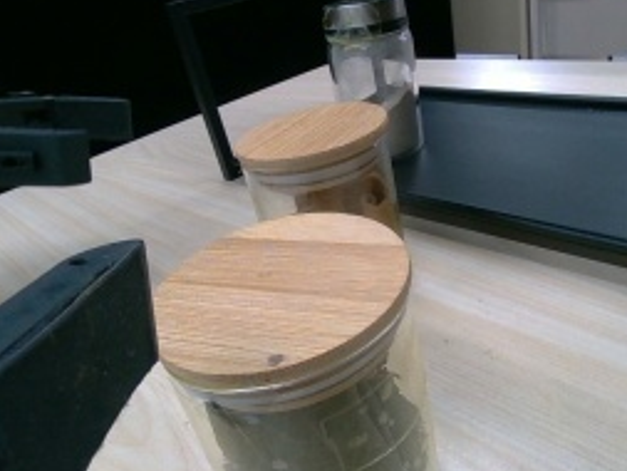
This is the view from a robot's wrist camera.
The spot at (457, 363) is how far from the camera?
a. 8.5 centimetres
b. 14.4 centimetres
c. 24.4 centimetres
c. 24.4 centimetres
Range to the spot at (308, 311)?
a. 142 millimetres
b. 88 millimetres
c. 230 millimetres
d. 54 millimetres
a. 142 millimetres
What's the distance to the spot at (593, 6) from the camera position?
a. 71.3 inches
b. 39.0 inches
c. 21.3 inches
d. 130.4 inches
a. 71.3 inches
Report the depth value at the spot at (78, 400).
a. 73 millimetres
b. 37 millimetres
a. 73 millimetres
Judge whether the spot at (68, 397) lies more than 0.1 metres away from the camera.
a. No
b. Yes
a. No
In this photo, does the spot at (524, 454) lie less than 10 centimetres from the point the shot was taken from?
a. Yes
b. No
b. No
